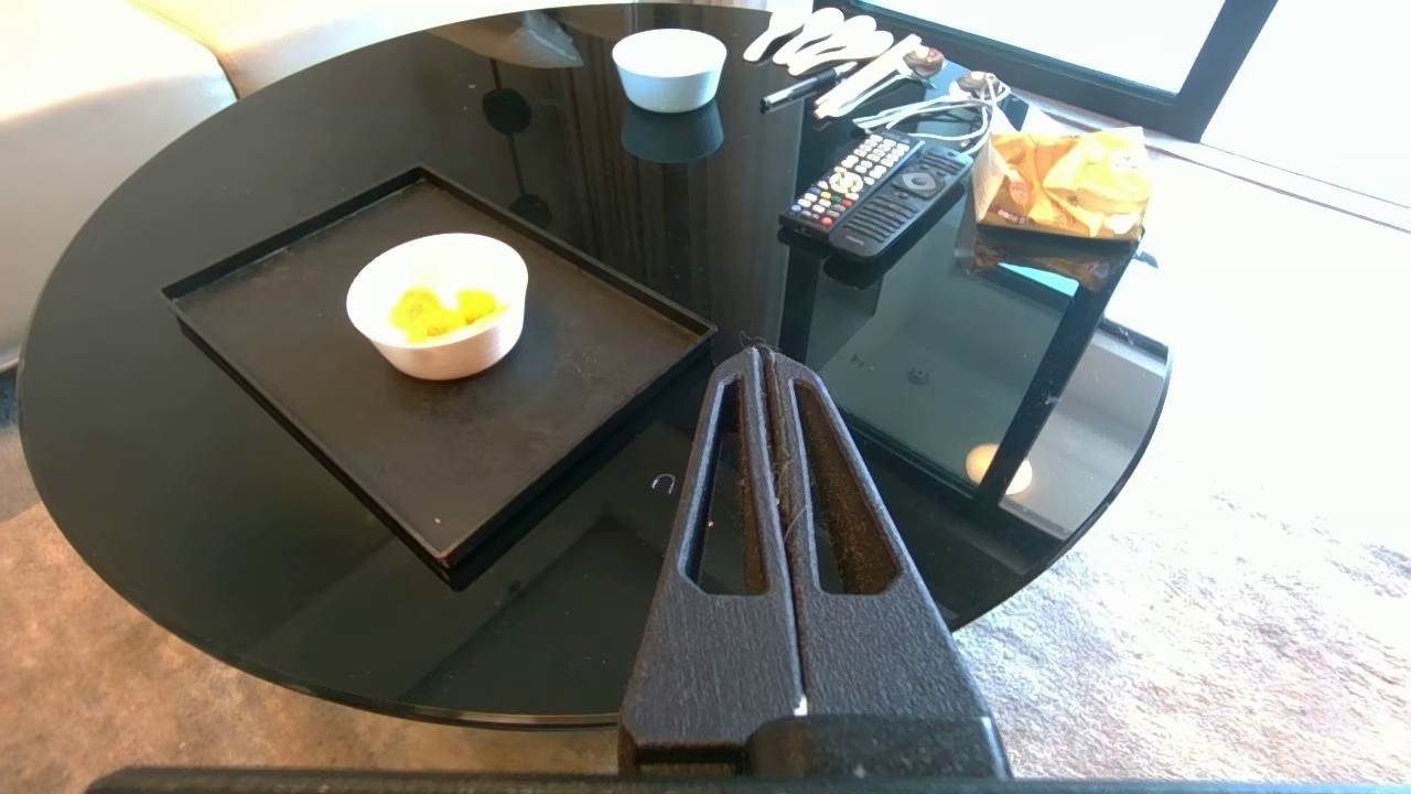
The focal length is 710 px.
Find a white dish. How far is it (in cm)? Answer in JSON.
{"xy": [443, 263], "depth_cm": 52.5}
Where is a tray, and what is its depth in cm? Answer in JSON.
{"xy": [443, 450], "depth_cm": 44.6}
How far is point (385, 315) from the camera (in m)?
0.493
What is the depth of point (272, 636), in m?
0.369
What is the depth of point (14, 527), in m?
0.869
